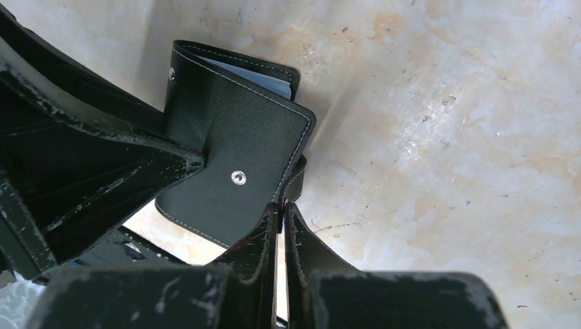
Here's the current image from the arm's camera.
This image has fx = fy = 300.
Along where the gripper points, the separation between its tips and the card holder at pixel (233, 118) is 3.8 centimeters.
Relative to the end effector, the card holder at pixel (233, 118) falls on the left.
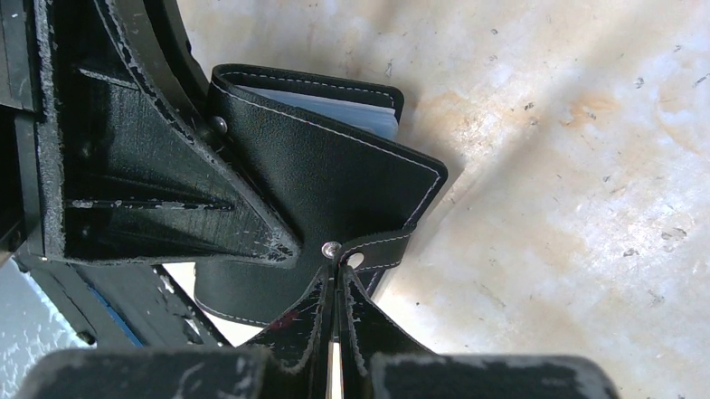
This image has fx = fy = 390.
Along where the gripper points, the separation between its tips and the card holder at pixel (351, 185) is 1.9 centimeters.
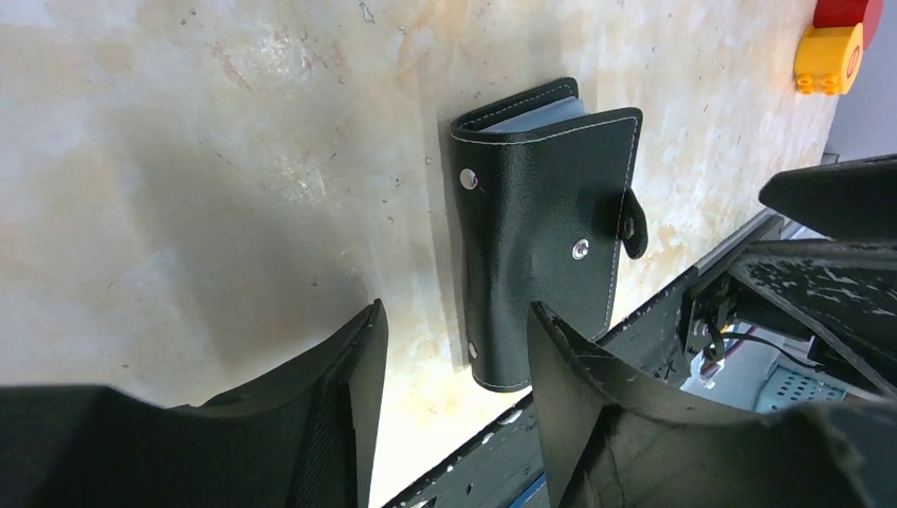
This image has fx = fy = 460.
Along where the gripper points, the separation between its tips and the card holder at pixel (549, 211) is 3.3 centimeters.
